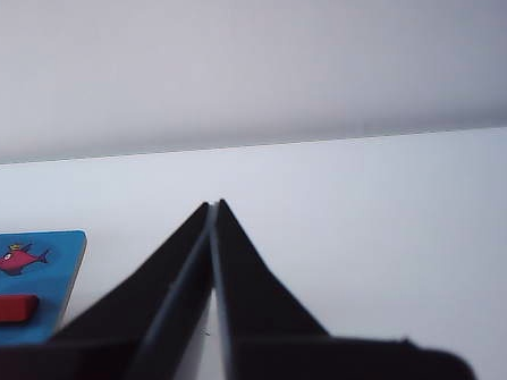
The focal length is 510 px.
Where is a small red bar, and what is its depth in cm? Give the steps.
Pixel: (3, 307)
Edge pixels: (1, 295), (1, 323)
Apparent size = 323 − 295 = 28 px
Actual size ≈ 1.4 cm
Depth = focal length × actual size / apparent size = 510 × 1.4 / 28 = 25.5 cm
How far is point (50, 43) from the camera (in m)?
0.583
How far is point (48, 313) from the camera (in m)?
0.270
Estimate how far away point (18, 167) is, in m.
0.609
